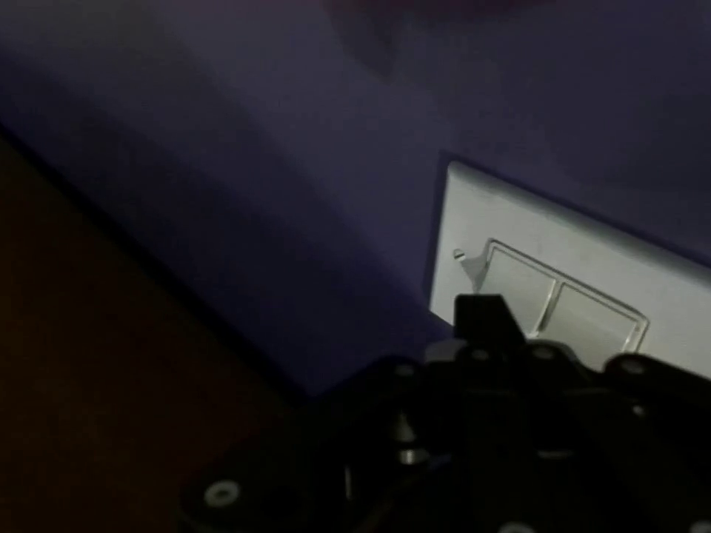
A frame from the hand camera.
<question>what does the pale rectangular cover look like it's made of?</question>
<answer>probably plastic</answer>
<question>The point at (282, 23) vs the point at (351, 315), which is nearer the lens? Return JSON.</question>
<answer>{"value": "point at (282, 23)"}</answer>
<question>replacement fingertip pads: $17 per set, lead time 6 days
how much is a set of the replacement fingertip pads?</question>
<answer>A set costs $17.</answer>
<question>Which of the point at (485, 277) and the white switch plate at (704, 319) is at the front, depth-wise? Return JSON.</question>
<answer>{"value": "white switch plate at (704, 319)"}</answer>
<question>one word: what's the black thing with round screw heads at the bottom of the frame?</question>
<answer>Gripper</answer>
<question>The spot at (518, 283) — depth? (in centimeters) Return JSON.</question>
<answer>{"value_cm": 21.6}</answer>
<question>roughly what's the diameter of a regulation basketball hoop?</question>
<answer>18 inches (about 46 cm)</answer>
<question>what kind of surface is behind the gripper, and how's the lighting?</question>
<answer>It's a plain purple-blue wall in dim light.</answer>
